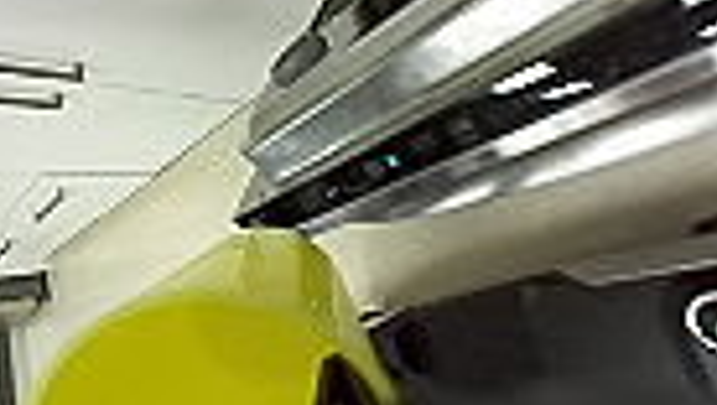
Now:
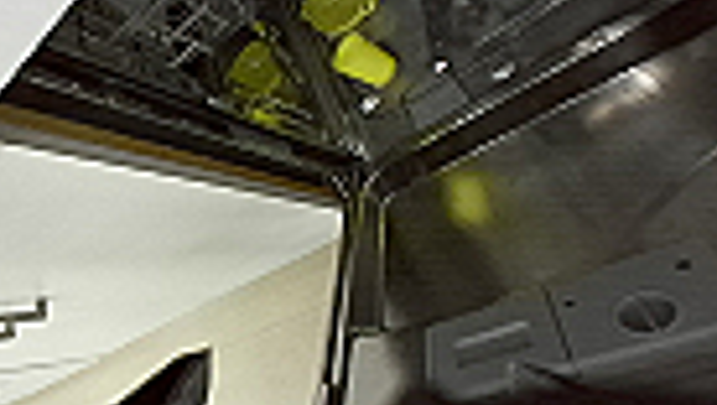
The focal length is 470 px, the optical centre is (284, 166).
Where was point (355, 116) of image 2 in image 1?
out of view
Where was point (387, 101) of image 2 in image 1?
out of view
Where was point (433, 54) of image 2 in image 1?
out of view
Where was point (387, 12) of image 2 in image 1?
out of view
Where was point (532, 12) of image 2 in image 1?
out of view
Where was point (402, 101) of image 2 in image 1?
out of view
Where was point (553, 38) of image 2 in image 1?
out of view
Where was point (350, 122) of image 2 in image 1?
out of view
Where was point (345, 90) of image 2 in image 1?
out of view
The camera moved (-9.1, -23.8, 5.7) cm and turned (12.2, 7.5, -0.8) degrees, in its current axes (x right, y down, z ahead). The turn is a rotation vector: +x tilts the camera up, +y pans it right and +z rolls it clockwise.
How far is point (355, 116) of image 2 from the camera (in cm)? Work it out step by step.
Match in image 1: out of view, so can't triangulate
Depth ≈ 89.2 cm
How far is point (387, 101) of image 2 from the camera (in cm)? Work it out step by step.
Match in image 1: out of view, so can't triangulate
Depth ≈ 88.9 cm
